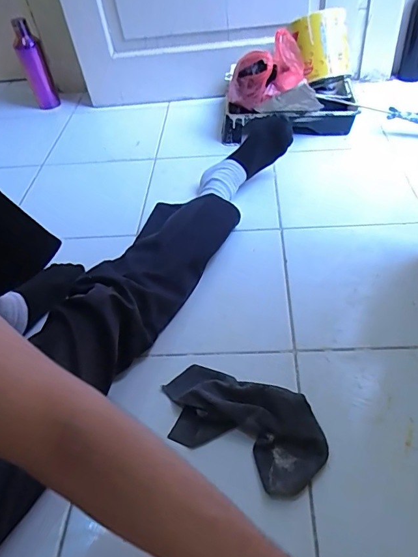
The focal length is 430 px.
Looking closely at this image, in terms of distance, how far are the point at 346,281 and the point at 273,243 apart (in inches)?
6.55

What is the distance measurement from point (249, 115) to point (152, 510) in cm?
95.4

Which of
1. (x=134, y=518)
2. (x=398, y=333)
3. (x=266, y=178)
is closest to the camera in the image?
(x=134, y=518)

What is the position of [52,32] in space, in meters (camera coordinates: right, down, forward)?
(-0.453, -0.715, 1.266)

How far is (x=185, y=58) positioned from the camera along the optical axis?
123.8 centimetres

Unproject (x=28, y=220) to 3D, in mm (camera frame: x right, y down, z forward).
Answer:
(-228, -74, 556)

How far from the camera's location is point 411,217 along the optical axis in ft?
2.75

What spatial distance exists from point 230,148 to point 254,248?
404 millimetres

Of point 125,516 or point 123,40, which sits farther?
point 123,40

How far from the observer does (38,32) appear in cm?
129.1

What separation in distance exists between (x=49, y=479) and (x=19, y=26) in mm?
1300

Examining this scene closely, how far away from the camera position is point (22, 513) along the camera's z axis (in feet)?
1.70

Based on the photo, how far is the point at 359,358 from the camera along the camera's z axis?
2.102 feet

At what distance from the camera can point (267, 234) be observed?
2.811 ft

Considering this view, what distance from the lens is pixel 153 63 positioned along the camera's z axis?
1250 mm

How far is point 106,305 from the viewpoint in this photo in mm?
595

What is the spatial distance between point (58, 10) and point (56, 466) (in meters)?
1.28

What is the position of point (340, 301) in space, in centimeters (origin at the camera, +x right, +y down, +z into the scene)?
(22.7, 4.0, 72.1)

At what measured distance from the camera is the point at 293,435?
1.806ft

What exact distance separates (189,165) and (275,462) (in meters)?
0.74

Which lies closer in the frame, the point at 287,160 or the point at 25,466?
the point at 25,466

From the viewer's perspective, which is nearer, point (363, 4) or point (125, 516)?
point (125, 516)

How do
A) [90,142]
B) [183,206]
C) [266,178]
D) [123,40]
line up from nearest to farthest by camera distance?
[183,206] → [266,178] → [123,40] → [90,142]
